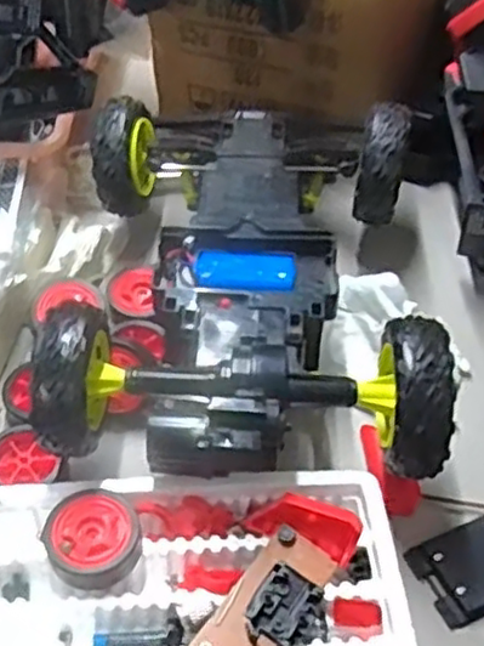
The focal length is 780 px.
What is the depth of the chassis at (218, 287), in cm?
55.9
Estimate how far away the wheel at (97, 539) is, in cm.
47.0
